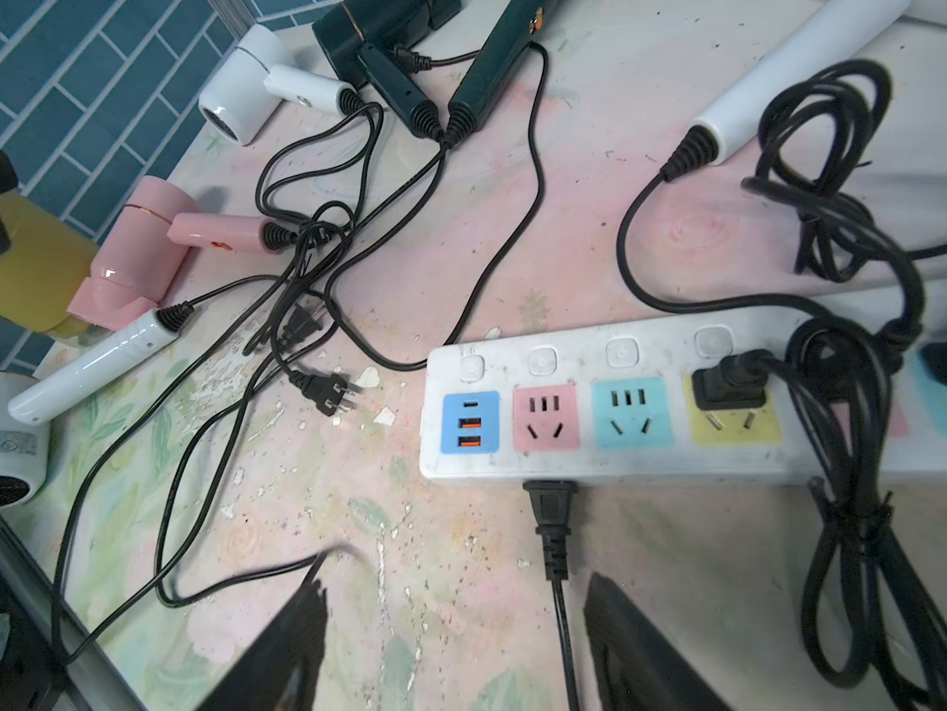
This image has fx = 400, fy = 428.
Q: How distant is the black plug @ (x=551, y=495) from the gripper fingertips (cm)? Number only.
A: 12.0
Q: From the wrist camera view, how far is the power strip @ (x=575, y=406) from the fingertips (cm)? Number only.
A: 13.8
